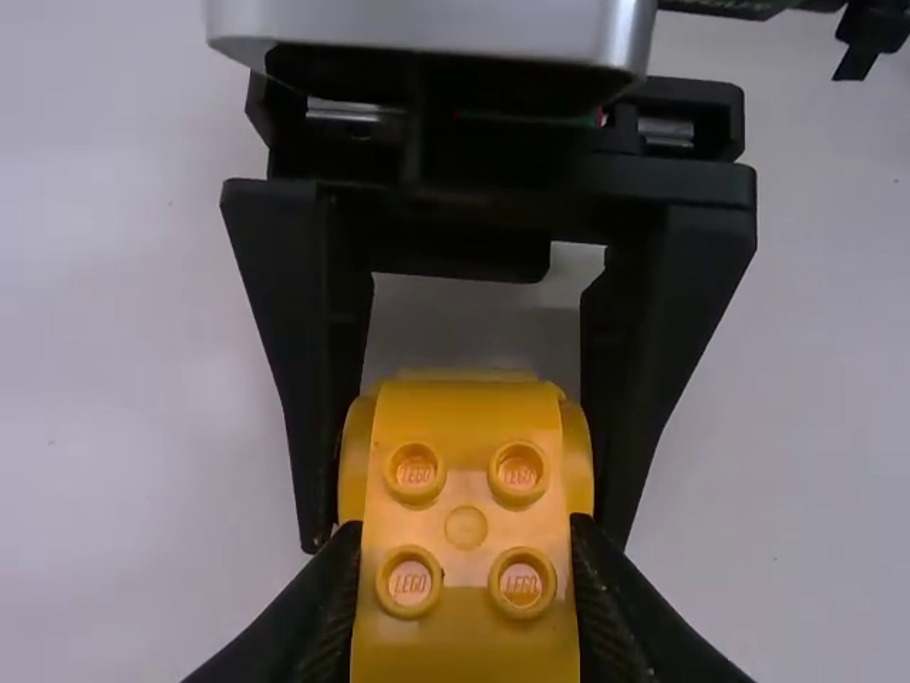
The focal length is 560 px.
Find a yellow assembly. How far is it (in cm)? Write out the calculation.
Position in the image: (465, 626)
Edges: (361, 527), (569, 527)
Apparent size = 569 - 361 = 208 px
Physical size ≈ 3.2 cm
Depth = focal length × physical size / apparent size = 560 × 3.2 / 208 = 8.6 cm
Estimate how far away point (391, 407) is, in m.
0.096
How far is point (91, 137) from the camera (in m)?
0.217
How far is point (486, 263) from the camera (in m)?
0.152
